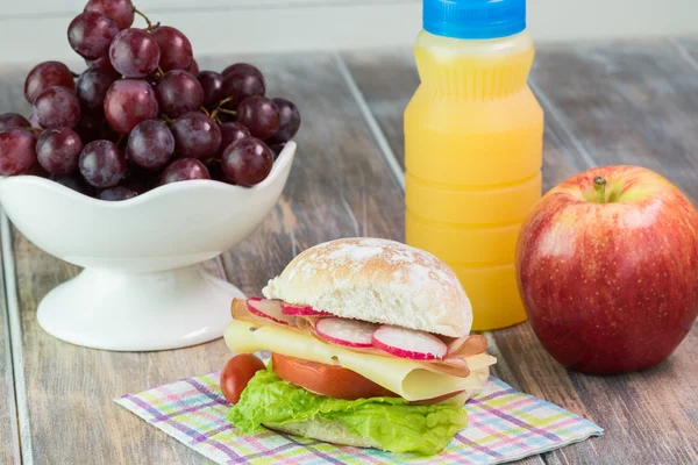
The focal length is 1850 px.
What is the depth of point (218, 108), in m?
0.85
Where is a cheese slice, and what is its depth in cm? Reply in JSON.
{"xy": [360, 363], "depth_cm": 75.0}
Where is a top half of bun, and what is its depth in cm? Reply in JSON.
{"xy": [377, 286], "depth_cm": 75.5}
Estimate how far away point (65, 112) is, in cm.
81.4
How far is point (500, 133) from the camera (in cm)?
85.0
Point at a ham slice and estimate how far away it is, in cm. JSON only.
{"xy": [440, 366], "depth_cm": 74.7}
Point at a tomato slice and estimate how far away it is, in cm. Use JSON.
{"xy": [327, 379], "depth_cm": 75.7}
